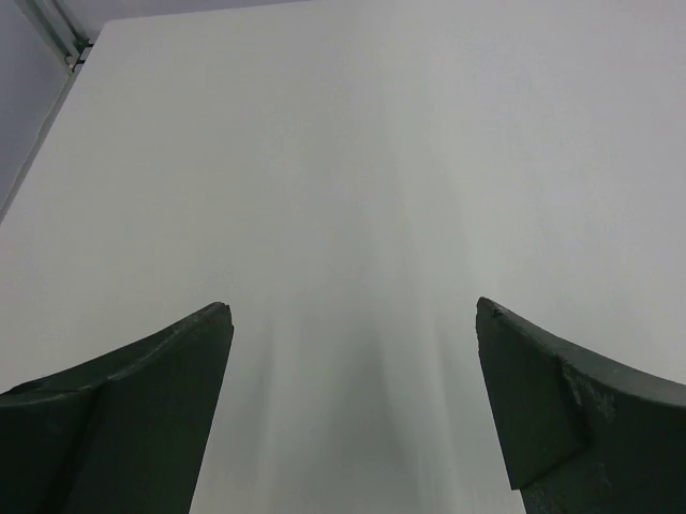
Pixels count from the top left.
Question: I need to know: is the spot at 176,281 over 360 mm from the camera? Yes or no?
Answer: No.

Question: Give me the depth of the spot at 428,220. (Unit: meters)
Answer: Roughly 0.271 m from the viewpoint.

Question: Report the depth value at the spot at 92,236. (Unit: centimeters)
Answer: Close to 28.9 cm.

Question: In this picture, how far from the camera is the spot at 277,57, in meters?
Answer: Close to 0.385 m.

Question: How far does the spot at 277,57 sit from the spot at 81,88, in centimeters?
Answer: They're about 18.6 cm apart.

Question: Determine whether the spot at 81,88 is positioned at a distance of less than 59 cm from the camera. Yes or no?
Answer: Yes.

